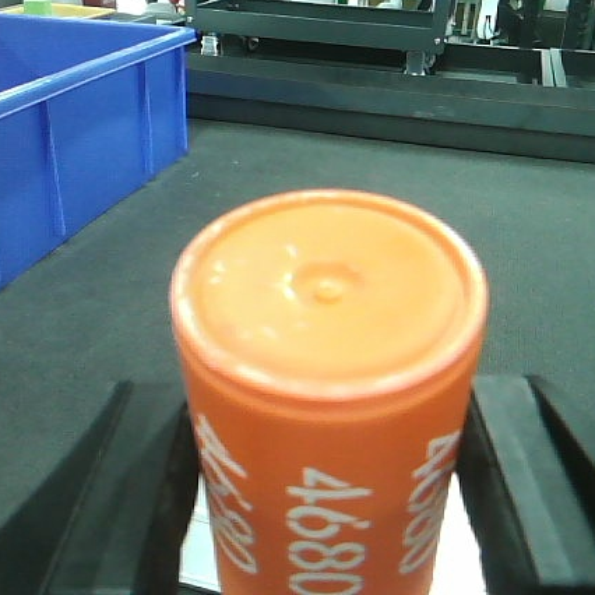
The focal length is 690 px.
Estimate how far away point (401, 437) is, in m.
0.09
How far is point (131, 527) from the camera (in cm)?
7.8
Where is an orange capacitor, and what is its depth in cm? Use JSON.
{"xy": [328, 386], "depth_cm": 8.1}
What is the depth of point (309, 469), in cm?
8.7
